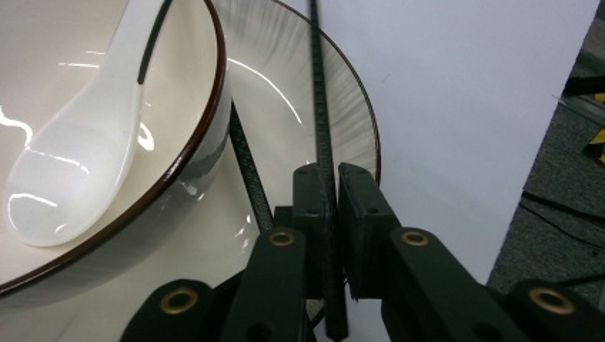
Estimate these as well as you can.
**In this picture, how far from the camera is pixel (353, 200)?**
8.2 centimetres

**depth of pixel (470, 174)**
14.9 centimetres

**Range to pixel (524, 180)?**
15.0 centimetres

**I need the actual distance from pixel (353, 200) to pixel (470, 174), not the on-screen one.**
9.6 centimetres

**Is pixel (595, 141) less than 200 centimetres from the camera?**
yep

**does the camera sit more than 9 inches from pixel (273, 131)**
nope

